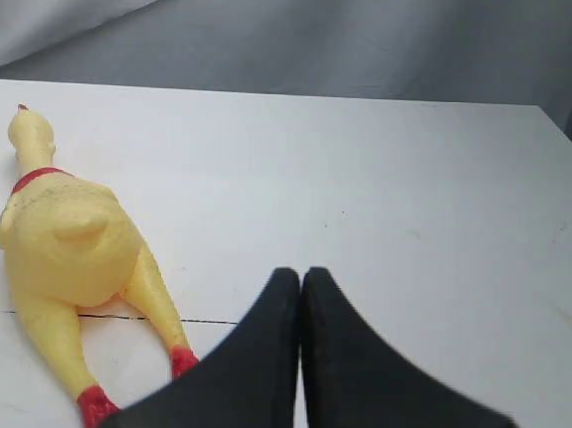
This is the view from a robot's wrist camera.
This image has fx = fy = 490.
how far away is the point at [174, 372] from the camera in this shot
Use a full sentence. As far as I can tell, the point at [174, 372] is 30.4 centimetres from the camera.
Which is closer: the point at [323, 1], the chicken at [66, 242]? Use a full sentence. The point at [323, 1] and the chicken at [66, 242] differ in depth, and the closer of them is the chicken at [66, 242].
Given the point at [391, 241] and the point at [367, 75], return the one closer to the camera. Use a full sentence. Of the point at [391, 241] and the point at [367, 75], the shallower in depth is the point at [391, 241].
